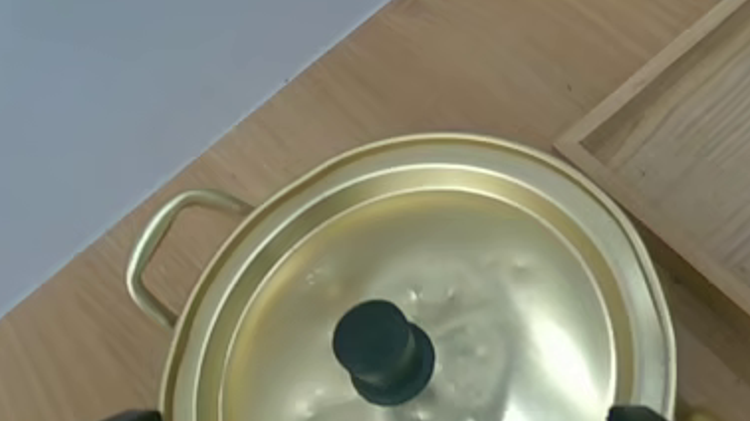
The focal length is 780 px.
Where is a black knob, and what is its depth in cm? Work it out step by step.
Pixel: (385, 352)
Edges: (353, 381), (411, 324)
Apparent span = sqrt((411 - 353)^2 + (381 - 324)^2) = 81 px
Real span: about 2.3 cm
Distance = focal length * real span / apparent span = 780 * 2.3 / 81 = 22.1 cm
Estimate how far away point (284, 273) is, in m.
0.274
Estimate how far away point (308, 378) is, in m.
0.249
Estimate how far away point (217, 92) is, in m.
0.383
